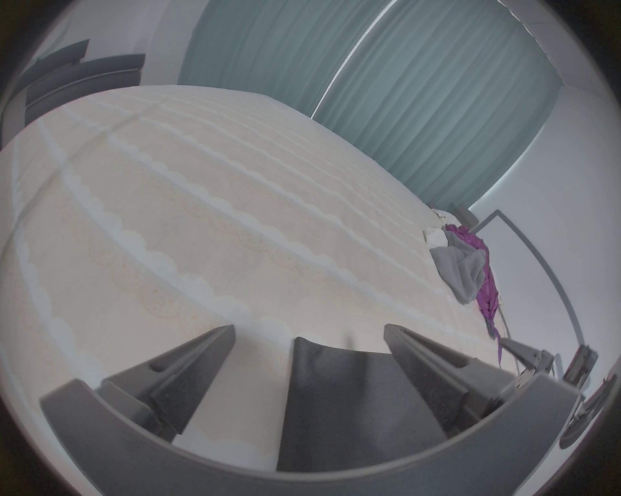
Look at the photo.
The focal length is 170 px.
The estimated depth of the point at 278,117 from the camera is 0.50 meters.
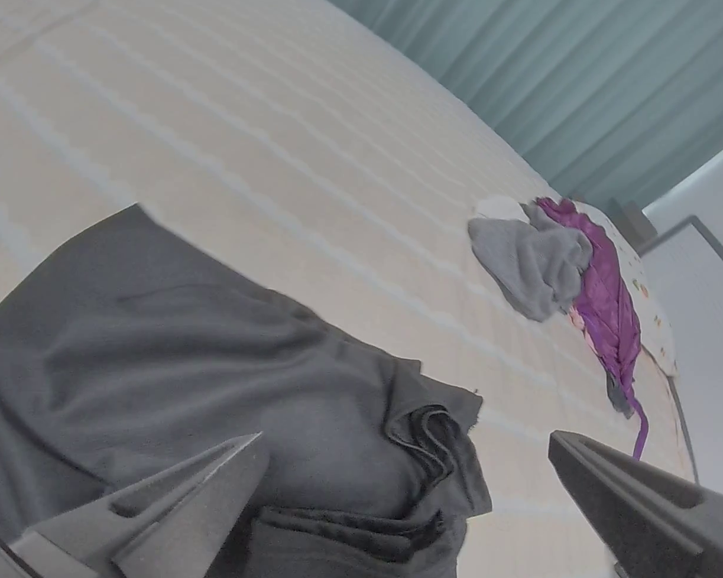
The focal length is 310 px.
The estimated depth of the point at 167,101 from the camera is 0.26 meters.
